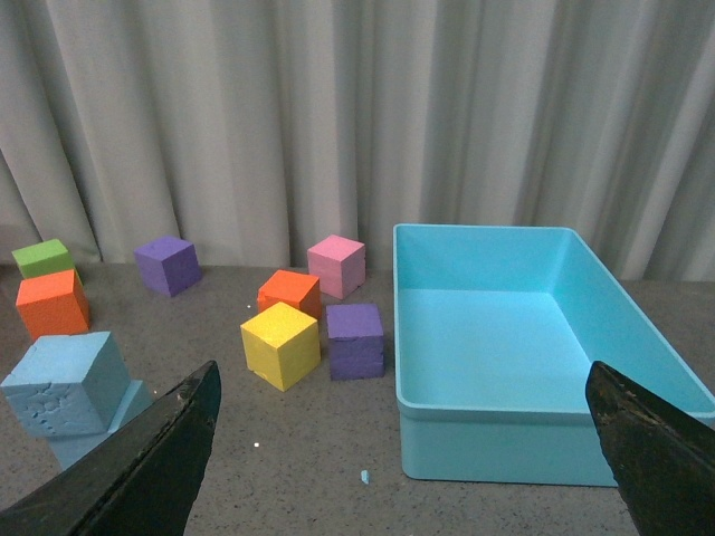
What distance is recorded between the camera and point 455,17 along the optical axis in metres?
0.565

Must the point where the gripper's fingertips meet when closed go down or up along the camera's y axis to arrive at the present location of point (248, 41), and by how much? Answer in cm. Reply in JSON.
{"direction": "up", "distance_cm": 31.5}

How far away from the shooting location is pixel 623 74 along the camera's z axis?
0.563 meters

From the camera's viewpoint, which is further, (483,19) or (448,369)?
(483,19)

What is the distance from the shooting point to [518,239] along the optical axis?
0.610m

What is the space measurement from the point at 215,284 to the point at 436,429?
1.439ft

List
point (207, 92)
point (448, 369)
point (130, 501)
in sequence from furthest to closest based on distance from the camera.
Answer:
point (207, 92) → point (448, 369) → point (130, 501)

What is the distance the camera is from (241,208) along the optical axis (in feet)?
2.184

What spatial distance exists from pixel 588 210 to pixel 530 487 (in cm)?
45.0

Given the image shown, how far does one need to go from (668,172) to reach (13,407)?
31.18 inches

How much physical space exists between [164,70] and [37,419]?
0.462 m

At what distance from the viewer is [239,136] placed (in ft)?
1.997

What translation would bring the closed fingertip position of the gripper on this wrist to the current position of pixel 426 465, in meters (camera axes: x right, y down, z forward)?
(0.048, 0.135, 0.264)

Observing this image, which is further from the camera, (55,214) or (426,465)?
(55,214)

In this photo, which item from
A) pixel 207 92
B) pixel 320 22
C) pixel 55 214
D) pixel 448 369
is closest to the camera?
pixel 448 369

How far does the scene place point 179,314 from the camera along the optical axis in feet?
1.966

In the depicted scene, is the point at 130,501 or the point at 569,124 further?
the point at 569,124

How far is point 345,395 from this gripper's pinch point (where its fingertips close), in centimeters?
38.3

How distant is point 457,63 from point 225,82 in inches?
12.22

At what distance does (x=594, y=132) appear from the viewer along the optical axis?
619mm

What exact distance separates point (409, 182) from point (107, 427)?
490 millimetres

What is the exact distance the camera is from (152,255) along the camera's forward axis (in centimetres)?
61.9

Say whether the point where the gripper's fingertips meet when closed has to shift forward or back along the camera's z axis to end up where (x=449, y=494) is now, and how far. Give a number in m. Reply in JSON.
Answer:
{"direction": "forward", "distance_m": 0.270}

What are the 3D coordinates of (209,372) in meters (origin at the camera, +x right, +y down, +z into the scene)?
(-0.031, 0.021, 0.094)

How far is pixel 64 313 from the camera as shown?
54.5 cm

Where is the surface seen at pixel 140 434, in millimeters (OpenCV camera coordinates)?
(-36, 27, 74)

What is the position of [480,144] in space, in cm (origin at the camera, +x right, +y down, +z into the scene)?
(18.3, -19.2, 66.1)
